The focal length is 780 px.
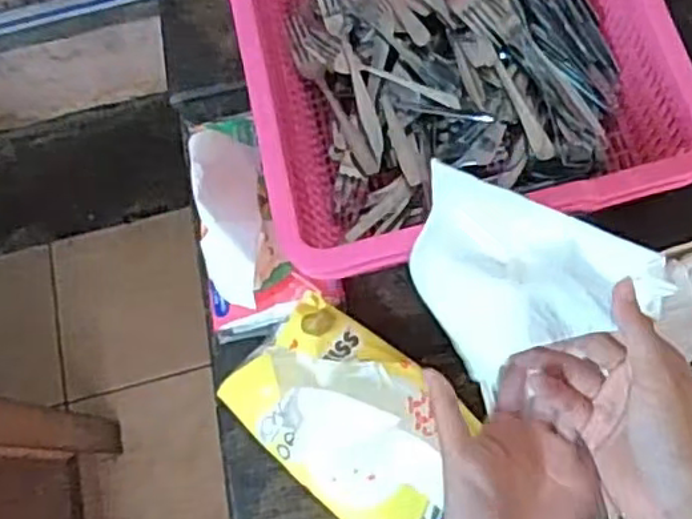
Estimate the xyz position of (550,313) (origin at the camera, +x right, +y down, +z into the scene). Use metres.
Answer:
(0.103, 0.027, 0.381)

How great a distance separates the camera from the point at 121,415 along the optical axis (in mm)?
1362

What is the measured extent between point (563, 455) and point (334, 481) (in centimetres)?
20.3

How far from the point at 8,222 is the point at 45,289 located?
207mm

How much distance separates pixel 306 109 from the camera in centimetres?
66.4

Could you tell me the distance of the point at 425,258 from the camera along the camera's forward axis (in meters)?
0.449

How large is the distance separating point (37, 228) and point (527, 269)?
1359mm

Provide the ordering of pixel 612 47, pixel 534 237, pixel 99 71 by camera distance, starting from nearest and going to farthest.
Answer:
pixel 534 237 → pixel 612 47 → pixel 99 71

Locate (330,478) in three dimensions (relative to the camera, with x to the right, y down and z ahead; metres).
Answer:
(-0.007, 0.151, 0.557)

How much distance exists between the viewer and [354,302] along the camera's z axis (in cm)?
64.4

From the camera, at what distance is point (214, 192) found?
594 millimetres

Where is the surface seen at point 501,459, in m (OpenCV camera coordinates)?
(0.082, 0.104, 0.405)

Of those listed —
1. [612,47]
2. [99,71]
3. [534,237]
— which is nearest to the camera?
[534,237]

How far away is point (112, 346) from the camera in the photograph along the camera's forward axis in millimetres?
1402

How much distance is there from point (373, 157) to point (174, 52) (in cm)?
24.4

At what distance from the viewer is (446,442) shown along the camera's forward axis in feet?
1.299

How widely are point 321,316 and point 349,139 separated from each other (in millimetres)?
142

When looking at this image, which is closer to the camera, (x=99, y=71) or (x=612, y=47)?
(x=612, y=47)

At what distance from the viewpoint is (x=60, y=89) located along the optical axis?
151.0 cm

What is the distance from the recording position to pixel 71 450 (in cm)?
117.3

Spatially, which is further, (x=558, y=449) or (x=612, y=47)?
(x=612, y=47)

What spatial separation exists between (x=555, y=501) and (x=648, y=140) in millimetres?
326

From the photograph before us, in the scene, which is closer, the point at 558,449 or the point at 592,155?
the point at 558,449
